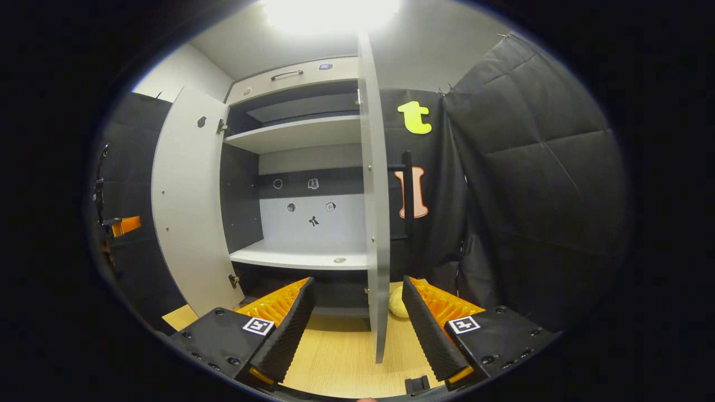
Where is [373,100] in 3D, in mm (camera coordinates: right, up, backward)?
(18, 140, -179)

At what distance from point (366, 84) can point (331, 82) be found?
15.34 inches

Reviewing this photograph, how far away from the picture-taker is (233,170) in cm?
52.8

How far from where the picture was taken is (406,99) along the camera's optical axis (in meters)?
1.067

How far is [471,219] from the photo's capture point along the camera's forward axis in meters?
0.950

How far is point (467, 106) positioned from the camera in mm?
767

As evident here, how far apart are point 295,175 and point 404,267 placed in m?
0.873

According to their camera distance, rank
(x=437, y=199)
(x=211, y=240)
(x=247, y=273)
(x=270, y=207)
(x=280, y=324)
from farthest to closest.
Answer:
1. (x=437, y=199)
2. (x=270, y=207)
3. (x=247, y=273)
4. (x=211, y=240)
5. (x=280, y=324)

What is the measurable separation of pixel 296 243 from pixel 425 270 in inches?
33.49

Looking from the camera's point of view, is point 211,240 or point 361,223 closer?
point 211,240

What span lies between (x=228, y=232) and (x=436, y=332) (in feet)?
2.116

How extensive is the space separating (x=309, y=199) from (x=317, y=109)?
0.445 metres

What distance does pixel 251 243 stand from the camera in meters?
0.638

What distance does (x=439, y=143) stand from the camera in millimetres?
1062

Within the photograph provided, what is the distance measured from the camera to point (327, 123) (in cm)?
46.2

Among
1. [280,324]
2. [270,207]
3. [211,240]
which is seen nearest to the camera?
[280,324]

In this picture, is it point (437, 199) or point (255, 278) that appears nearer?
point (255, 278)

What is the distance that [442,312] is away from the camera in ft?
0.266

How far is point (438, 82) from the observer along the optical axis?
1.063 meters

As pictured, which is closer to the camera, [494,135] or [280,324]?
[280,324]

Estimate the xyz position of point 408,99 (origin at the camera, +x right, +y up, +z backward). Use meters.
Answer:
(0.368, 0.878, -1.067)

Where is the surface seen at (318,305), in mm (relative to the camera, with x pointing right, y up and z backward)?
(-136, -389, -517)

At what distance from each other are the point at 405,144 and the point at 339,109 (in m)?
0.540
